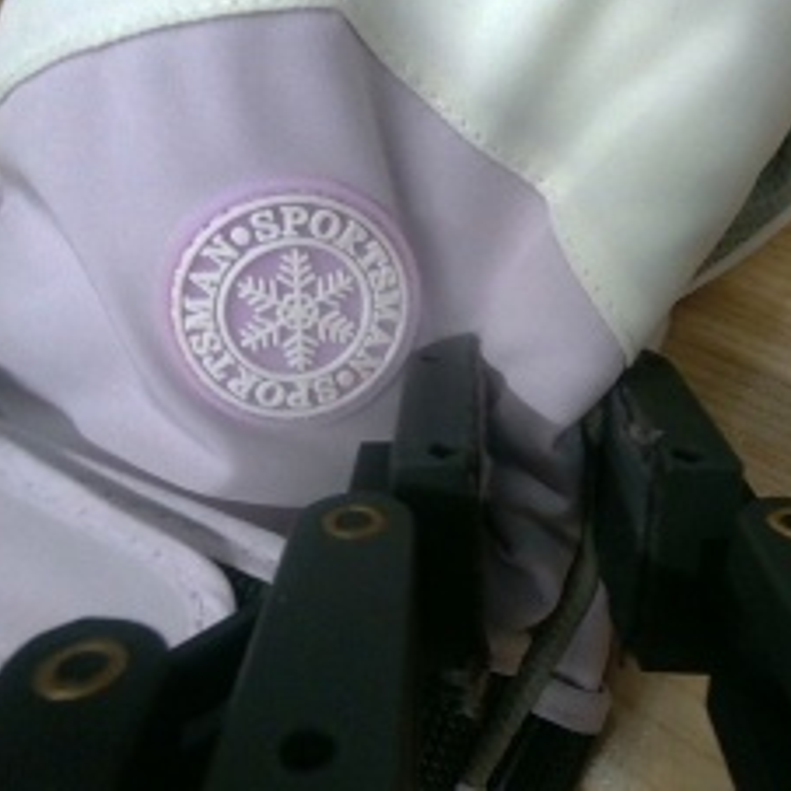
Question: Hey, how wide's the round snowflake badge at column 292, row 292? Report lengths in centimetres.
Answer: 2.7 centimetres.

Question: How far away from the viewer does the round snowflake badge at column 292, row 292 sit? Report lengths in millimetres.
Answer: 84 millimetres.

